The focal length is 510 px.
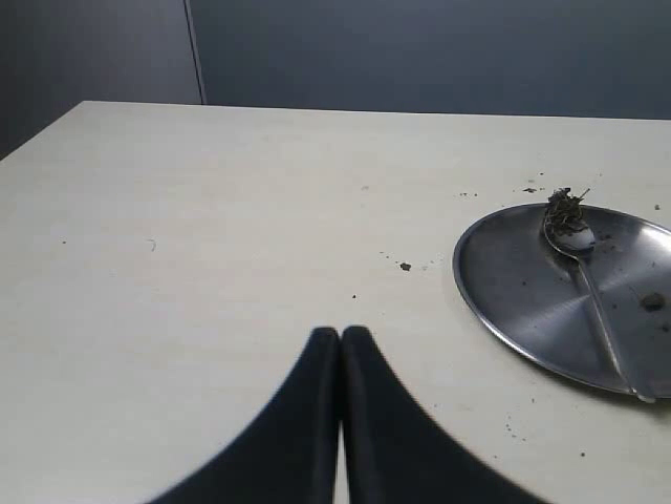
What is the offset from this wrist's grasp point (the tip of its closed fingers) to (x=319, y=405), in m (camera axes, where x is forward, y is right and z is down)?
(-0.037, -0.004, -0.004)

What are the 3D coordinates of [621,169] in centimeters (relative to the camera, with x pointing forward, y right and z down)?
(54.1, 29.9, -6.1)

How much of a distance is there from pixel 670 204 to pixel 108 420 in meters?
0.499

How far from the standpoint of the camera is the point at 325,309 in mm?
373

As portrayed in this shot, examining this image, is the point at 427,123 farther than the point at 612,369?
Yes

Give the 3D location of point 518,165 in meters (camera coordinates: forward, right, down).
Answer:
(0.549, 0.196, -0.067)

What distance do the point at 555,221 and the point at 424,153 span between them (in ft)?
0.594

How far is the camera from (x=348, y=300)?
0.380 metres

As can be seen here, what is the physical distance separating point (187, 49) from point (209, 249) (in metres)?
0.665

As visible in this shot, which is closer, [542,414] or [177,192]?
[542,414]

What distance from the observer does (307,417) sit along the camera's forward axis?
7.9cm

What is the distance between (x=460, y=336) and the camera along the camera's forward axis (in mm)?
350

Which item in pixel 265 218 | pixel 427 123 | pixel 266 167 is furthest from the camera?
pixel 427 123

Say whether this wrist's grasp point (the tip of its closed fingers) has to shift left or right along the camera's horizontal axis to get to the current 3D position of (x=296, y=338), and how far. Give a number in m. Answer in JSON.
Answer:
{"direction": "left", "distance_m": 0.027}

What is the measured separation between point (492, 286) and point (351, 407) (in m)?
0.322

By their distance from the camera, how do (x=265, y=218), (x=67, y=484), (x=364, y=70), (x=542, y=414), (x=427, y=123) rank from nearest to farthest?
1. (x=67, y=484)
2. (x=542, y=414)
3. (x=265, y=218)
4. (x=427, y=123)
5. (x=364, y=70)

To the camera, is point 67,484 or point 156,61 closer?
point 67,484

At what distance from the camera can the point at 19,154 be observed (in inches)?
22.72

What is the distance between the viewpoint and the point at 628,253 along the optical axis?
415mm

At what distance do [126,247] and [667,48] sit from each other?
2.790 ft

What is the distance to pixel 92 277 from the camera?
404 millimetres

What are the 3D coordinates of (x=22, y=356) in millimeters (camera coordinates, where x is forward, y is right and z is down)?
(339, -202, 83)

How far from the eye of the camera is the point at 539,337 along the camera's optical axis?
0.345 meters

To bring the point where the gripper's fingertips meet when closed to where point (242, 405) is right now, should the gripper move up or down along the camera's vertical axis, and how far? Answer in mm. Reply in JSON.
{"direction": "down", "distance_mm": 73}

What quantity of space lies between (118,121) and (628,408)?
0.611m

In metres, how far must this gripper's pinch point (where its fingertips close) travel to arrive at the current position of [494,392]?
0.226

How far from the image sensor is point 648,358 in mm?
330
